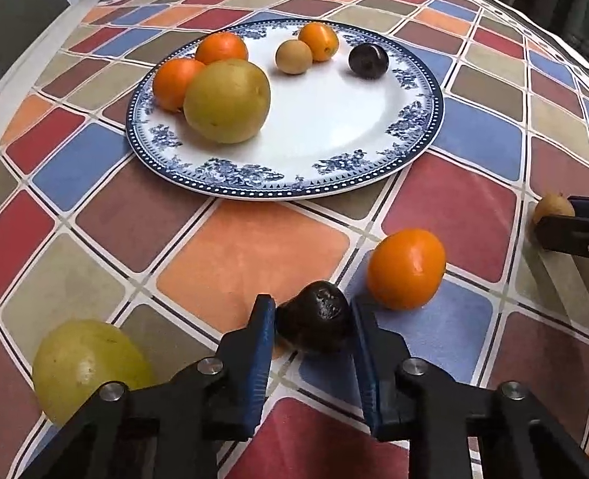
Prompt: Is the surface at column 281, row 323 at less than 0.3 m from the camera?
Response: yes

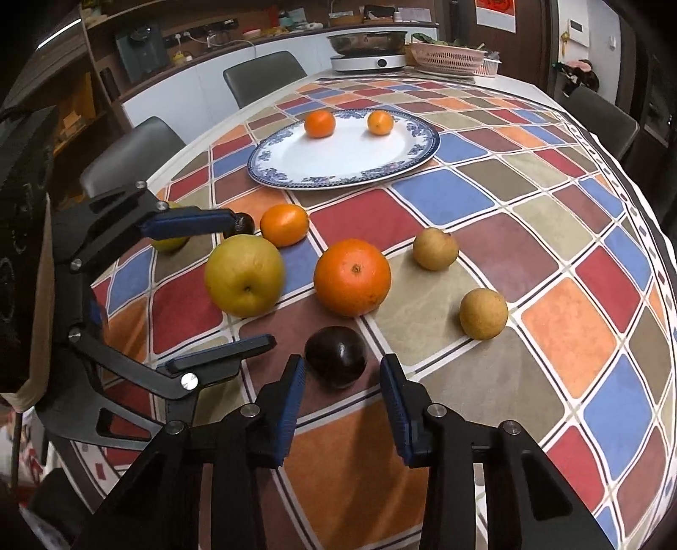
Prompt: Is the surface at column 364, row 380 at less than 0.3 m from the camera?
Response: yes

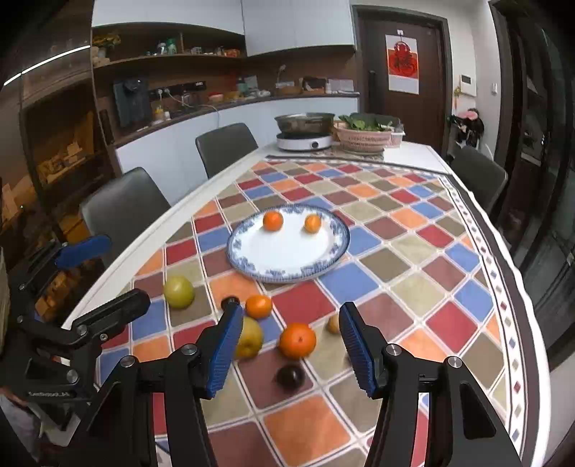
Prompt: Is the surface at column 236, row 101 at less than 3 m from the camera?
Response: yes

